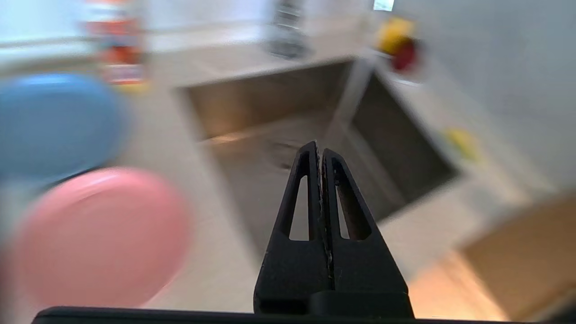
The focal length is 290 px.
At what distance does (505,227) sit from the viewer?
0.620 metres

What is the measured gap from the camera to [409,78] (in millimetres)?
758

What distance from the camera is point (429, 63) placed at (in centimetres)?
78.2

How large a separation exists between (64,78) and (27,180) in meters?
0.195

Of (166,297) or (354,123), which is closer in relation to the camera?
(166,297)

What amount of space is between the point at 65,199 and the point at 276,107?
522 millimetres

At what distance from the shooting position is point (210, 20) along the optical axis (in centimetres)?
60.1

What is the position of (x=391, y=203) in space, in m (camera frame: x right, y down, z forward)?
(0.282, 0.099, 0.808)

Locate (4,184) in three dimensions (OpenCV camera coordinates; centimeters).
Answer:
(-40.5, 2.4, 40.9)

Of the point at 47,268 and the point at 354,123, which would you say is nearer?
the point at 47,268

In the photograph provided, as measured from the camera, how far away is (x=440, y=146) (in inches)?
27.55

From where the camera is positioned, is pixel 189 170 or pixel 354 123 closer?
pixel 189 170

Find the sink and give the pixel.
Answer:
[387,135]

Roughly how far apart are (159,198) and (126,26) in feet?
0.896

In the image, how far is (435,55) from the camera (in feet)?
2.517

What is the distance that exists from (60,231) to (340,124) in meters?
0.759

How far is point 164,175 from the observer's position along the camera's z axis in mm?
479

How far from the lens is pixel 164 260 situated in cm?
40.5
